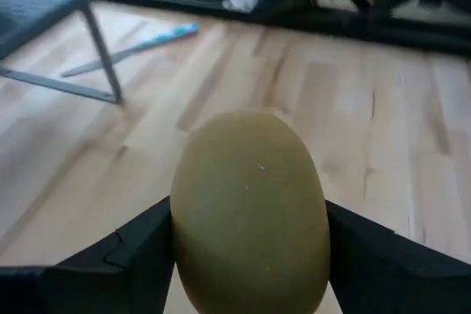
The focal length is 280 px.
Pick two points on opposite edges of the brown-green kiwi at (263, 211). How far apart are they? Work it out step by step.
True size: about 4.7 cm
Edge pixels: (171, 211), (326, 211)
Apparent size = 326 - 171 = 155 px
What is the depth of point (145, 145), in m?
0.322
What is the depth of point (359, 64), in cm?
42.0
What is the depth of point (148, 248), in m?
0.072
